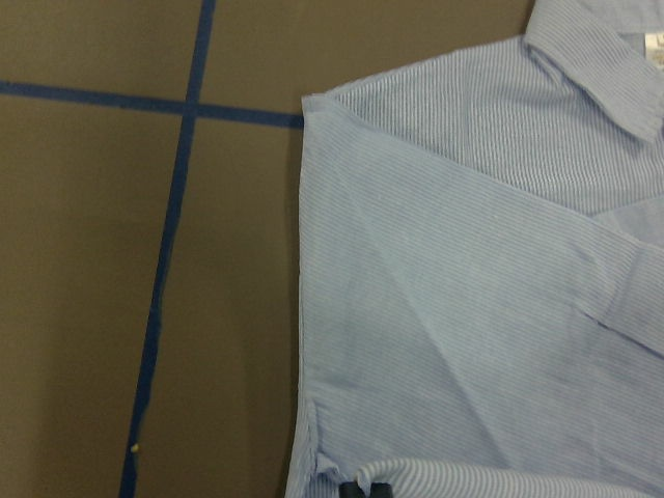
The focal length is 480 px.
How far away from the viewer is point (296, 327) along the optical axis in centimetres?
31.3

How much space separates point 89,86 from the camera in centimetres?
33.7

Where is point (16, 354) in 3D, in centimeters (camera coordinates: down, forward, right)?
(6.8, 31.7, -20.9)

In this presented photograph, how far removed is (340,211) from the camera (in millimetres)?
316

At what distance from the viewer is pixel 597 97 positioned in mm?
318

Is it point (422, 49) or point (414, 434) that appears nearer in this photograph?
point (414, 434)

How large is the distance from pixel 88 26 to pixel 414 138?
24.4cm

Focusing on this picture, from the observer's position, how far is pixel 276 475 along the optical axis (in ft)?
0.989

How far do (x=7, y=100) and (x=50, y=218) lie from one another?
0.305 ft

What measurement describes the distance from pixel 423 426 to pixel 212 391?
0.135 m

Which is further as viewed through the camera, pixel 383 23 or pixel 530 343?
pixel 383 23

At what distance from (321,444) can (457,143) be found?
0.691 feet

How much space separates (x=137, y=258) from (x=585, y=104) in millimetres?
314

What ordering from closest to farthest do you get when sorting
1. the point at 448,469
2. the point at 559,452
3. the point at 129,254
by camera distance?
1. the point at 448,469
2. the point at 559,452
3. the point at 129,254

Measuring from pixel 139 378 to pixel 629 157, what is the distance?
0.346 metres

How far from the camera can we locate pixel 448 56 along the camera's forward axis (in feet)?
1.069

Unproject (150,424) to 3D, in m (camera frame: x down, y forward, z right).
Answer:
(0.110, 0.308, -0.116)

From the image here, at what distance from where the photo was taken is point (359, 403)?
0.303 meters

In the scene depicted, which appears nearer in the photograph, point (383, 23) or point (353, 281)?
point (353, 281)

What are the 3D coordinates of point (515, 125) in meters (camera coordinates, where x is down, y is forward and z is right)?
(-0.084, 0.319, 0.120)

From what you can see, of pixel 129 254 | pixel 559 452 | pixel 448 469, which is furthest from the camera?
pixel 129 254

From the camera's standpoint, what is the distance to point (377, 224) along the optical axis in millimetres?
315

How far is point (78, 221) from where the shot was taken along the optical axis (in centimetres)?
32.6
